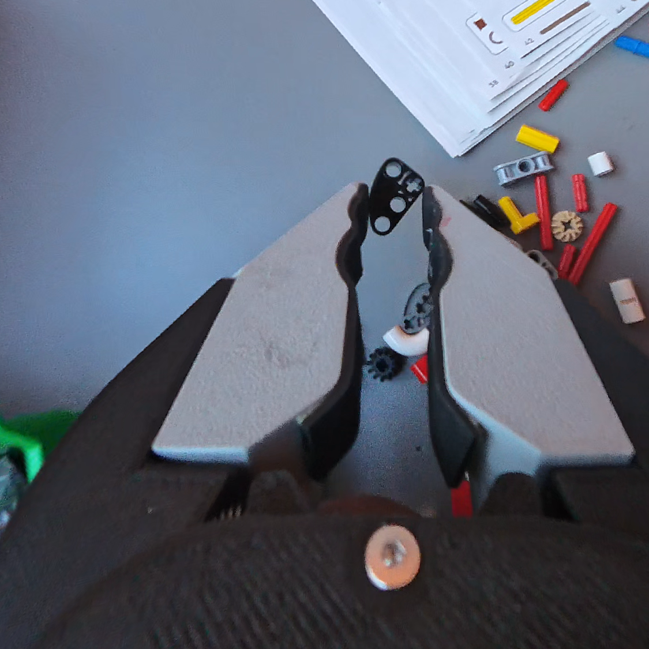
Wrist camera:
Of pixel 567,25 and the grey table seen at 83,159, the one sitting further away is the grey table seen at 83,159.
Looking through the camera, pixel 402,439 is about 0.19 m away.
Looking through the camera, pixel 484,64 is about 0.17 m away.
Of pixel 534,322 and pixel 82,404, the more remote from the camera is pixel 82,404.
Pixel 397,123 appears at a camera distance of 0.19 m.
The distance from the grey table seen at 83,159 to pixel 402,439 is 0.19 m.
Pixel 336,189 sits 0.20 m from the camera.
